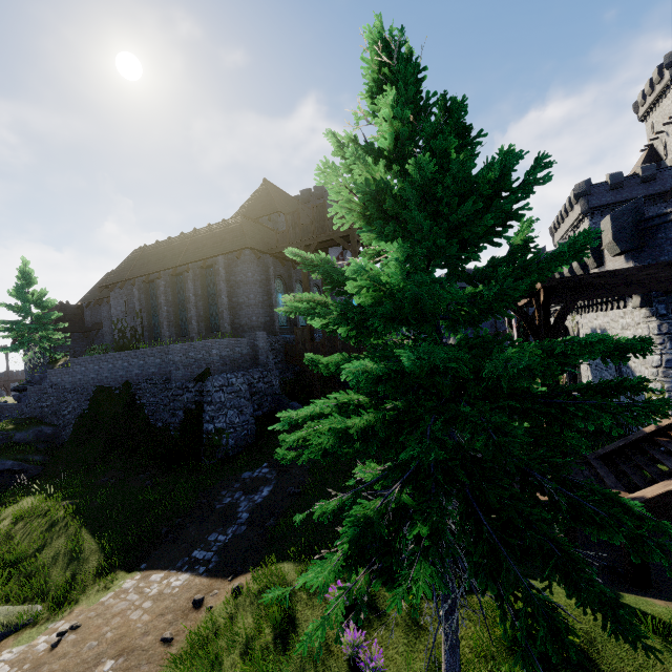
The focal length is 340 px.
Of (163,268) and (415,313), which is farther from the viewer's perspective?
(163,268)

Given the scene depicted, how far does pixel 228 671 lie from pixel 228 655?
0.34m

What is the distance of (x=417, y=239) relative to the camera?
419 cm

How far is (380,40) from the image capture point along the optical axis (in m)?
5.12

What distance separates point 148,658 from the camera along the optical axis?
7.61 meters

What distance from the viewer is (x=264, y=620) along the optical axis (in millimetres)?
7762

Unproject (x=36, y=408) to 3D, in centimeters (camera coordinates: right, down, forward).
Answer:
(-2218, 540, 2486)

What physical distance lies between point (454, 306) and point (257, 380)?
16.3m

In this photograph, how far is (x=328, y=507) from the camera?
19.3 feet

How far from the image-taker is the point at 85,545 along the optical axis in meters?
12.2

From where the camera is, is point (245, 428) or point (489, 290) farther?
point (245, 428)

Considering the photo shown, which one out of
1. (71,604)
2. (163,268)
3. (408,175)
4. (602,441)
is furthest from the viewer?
(163,268)

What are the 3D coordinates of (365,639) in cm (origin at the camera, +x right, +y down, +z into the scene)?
(62, 627, 693)

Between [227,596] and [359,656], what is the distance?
13.5 ft

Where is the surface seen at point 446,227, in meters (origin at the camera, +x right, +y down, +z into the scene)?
(1.33, -1.31, 4.05)

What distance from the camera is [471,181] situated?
11.9 feet

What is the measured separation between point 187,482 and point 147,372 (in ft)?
27.4

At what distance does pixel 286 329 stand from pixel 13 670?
20.0m

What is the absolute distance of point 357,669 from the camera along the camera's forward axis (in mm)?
6445

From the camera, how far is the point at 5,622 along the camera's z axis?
30.8ft

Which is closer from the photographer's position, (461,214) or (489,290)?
(461,214)

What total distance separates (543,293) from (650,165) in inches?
1951

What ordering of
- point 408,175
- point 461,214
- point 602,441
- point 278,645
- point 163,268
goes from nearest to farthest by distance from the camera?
point 461,214 → point 408,175 → point 278,645 → point 602,441 → point 163,268
